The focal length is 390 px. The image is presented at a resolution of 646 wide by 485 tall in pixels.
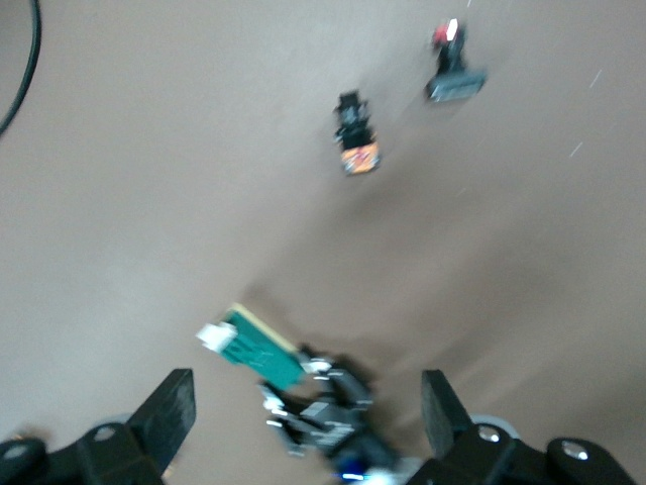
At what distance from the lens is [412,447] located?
54.5 cm

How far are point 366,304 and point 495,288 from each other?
15.1 centimetres

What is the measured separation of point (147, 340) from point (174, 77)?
0.323 meters

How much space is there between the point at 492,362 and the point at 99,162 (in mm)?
522

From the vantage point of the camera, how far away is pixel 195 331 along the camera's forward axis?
19.56 inches

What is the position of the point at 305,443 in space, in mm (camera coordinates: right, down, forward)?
(-26, 256, 500)

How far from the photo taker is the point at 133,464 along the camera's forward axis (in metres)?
0.089

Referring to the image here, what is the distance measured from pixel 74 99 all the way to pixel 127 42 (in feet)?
0.282

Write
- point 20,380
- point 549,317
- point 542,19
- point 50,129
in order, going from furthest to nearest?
point 20,380
point 549,317
point 50,129
point 542,19

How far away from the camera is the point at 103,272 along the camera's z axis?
1.557 ft

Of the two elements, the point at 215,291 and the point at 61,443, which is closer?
the point at 215,291

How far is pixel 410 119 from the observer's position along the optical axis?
396 mm

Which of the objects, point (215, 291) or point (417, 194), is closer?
point (417, 194)

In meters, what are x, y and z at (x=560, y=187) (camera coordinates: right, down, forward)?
(0.249, -0.060, 0.411)

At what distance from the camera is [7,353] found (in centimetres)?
52.5

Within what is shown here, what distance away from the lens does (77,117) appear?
0.415 m

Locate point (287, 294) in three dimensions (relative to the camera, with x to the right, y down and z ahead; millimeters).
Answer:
(-46, 61, 472)

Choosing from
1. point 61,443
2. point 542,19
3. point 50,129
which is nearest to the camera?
point 542,19

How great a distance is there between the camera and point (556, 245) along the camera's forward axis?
43.2cm

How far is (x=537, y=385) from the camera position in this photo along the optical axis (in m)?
0.497

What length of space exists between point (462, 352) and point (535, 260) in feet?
0.466

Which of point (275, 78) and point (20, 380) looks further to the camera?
point (20, 380)

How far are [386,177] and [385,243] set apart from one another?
0.245ft
